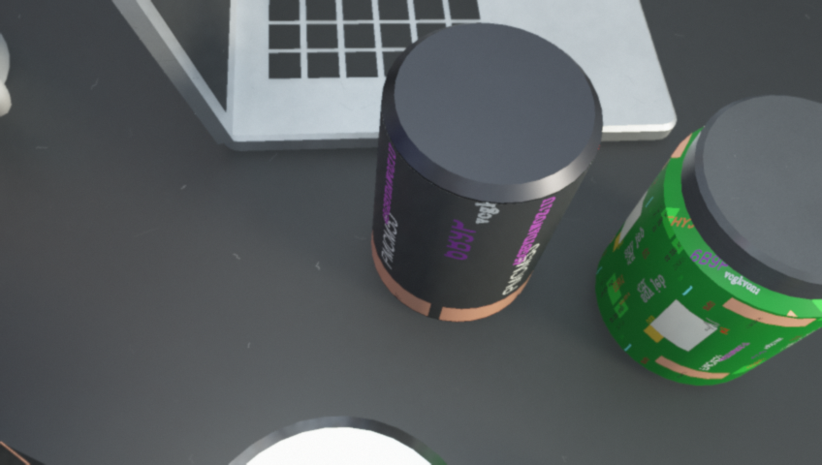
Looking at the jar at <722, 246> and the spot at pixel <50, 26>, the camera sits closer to the jar at <722, 246>.
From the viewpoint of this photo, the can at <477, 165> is twenty-two centimetres away.
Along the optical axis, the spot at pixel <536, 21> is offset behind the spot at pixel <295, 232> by six centimetres.
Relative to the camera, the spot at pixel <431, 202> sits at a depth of twenty-three centimetres.
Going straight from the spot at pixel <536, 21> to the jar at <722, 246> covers twenty centimetres.
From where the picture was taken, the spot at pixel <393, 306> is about thirty-two centimetres away.
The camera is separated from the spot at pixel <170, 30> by twenty-eight centimetres.
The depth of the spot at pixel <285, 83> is thirty-five centimetres.
